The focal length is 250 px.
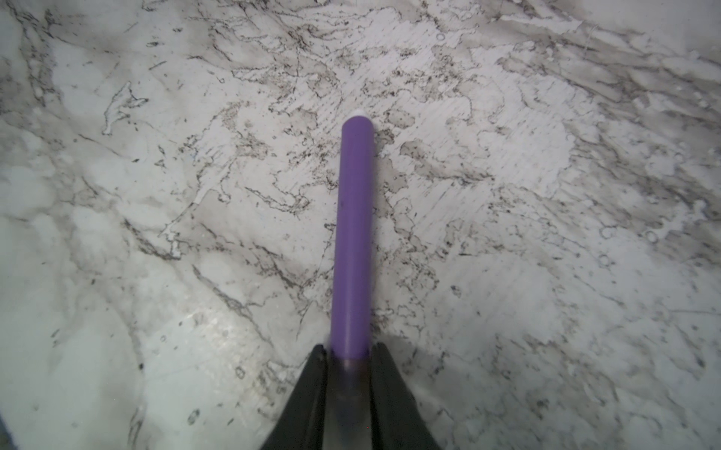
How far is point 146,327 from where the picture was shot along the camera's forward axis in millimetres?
101

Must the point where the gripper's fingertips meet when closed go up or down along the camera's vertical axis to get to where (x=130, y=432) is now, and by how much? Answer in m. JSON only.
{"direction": "down", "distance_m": 0.022}

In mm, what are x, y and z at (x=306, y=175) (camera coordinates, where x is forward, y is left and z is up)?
(122, 21, 19)

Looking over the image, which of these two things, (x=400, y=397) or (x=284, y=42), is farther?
(x=284, y=42)

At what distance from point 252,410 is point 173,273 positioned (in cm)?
6.1

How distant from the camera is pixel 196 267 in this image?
10.9cm

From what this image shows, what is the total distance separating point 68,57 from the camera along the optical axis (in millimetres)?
142

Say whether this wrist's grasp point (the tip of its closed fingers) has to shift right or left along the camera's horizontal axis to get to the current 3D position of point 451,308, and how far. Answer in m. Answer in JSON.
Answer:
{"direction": "right", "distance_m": 0.041}

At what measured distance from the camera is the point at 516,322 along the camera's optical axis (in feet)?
0.336

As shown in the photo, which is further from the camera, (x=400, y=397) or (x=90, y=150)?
(x=90, y=150)

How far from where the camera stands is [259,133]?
0.129 m

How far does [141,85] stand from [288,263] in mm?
125

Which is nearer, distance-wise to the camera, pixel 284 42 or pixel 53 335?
pixel 53 335

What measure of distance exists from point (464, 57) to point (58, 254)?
0.723ft

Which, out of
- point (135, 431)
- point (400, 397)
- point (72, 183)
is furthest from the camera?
point (72, 183)

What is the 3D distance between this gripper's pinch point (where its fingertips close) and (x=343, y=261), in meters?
0.035

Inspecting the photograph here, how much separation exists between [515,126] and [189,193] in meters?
0.165

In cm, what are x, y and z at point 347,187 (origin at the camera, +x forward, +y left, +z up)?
(10.7, 0.2, 1.2)

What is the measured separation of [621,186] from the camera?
12.1 centimetres

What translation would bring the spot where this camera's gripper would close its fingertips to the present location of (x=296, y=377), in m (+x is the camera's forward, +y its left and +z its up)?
(0.002, 0.022, -0.006)

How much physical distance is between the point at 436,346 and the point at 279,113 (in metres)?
0.126

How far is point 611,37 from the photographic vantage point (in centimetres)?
15.0

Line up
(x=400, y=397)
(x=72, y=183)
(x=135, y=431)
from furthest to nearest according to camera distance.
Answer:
(x=72, y=183)
(x=135, y=431)
(x=400, y=397)

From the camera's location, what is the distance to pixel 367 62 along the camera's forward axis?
143mm

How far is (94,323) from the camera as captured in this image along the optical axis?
10.2cm

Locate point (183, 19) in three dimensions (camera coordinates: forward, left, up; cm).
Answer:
(15.2, 10.1, 11.2)

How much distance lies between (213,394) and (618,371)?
0.512ft
